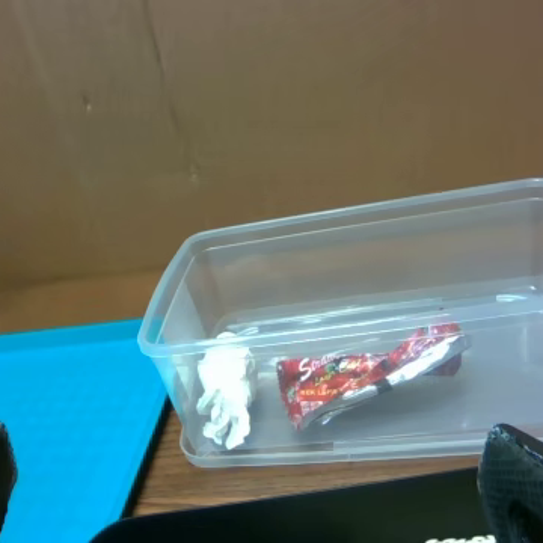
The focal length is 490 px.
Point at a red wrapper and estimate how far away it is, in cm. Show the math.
Pixel: (328, 383)
Opposite edges: (282, 398), (460, 334)
Apparent size = √((460 − 282)² + (398 − 334)²) = 189 px
Actual size ≈ 11.1 cm
Distance from the camera = focal length × actual size ÷ apparent size = 490 × 11.1 ÷ 189 = 28.8 cm
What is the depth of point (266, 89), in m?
0.55
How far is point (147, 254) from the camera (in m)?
0.66
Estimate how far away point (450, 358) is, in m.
0.28
